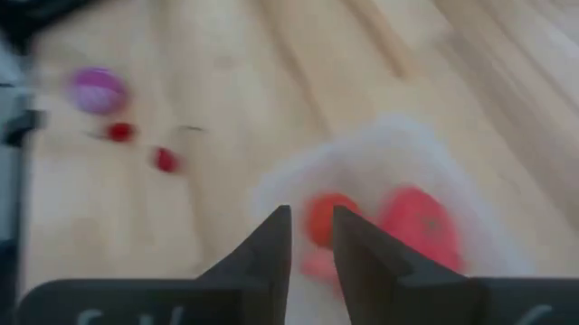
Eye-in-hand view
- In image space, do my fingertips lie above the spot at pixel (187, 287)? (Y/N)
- Y
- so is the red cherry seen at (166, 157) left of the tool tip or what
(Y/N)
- Y
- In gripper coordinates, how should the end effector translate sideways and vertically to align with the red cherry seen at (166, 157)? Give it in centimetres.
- left by 12.5 cm, down by 3.5 cm
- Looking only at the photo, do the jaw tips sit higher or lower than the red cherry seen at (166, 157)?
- lower
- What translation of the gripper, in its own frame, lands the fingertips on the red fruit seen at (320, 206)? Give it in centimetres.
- right by 1.2 cm, down by 4.0 cm, forward by 7.9 cm
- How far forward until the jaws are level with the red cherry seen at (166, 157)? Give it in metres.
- 0.165 m
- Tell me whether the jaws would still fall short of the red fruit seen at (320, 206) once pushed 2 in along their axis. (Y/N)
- Y
